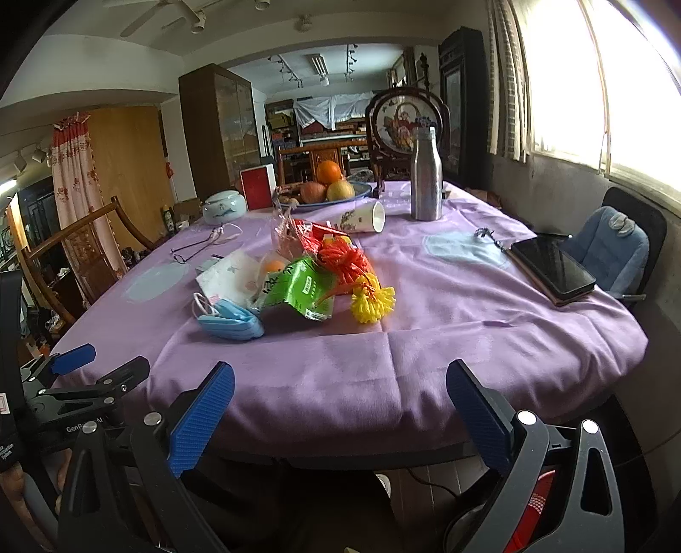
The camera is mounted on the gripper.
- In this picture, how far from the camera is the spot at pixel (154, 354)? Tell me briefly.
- It's roughly 23.4 centimetres from the lens.
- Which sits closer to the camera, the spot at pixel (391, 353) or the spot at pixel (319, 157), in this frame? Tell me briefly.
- Should be the spot at pixel (391, 353).
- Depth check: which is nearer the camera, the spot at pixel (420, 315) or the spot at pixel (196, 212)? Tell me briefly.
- Should be the spot at pixel (420, 315).
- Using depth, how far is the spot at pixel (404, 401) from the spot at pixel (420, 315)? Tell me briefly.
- Best guess: 11.8 centimetres.
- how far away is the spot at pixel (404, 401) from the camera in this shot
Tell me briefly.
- Estimated at 18.7 centimetres.
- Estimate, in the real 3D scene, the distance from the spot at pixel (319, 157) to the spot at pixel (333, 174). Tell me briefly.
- ~74.8 centimetres
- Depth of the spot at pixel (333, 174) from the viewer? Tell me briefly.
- That's 71.7 centimetres.
